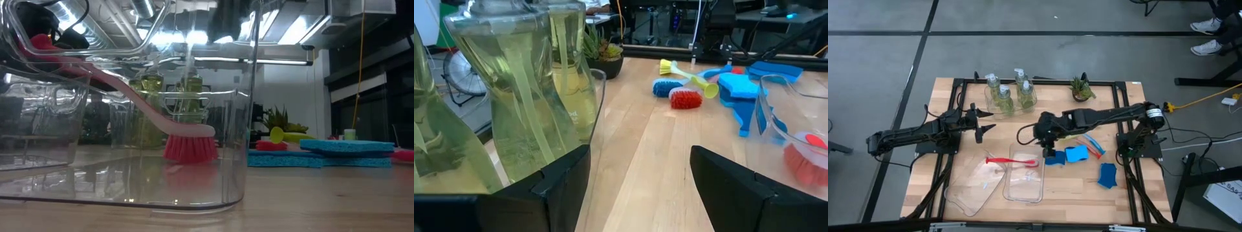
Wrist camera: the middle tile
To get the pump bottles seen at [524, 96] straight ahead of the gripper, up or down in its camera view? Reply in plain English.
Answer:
In the gripper's camera frame, the direction toward the pump bottles seen at [524, 96] is up.
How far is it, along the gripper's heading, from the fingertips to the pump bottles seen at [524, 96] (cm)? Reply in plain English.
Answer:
Moving straight along its axis, the tool tip reaches the level of the pump bottles seen at [524, 96] after 6.0 centimeters.
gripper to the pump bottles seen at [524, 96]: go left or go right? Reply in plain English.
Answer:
The pump bottles seen at [524, 96] lies to the gripper's left.
